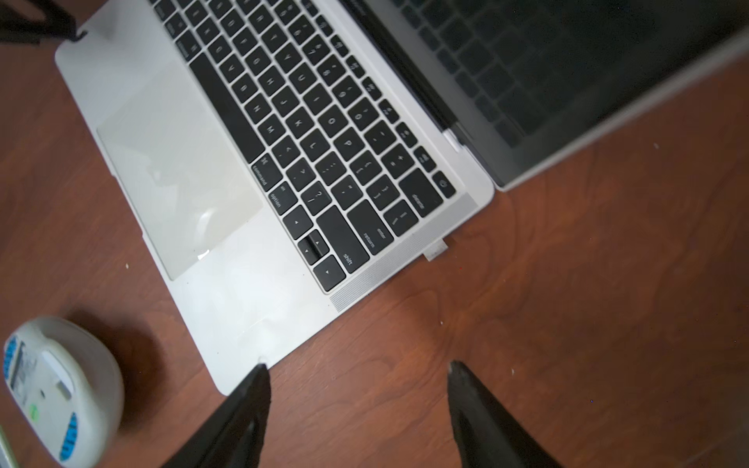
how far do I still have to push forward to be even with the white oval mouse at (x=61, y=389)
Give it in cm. 4.2
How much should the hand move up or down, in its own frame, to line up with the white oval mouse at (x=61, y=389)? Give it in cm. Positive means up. -7.0
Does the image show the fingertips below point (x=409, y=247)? yes
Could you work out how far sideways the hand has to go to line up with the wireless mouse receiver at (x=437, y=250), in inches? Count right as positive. +1.8
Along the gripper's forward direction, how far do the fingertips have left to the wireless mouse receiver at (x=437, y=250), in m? 0.080
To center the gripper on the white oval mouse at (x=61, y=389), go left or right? left
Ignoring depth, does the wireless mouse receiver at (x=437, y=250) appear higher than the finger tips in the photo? yes
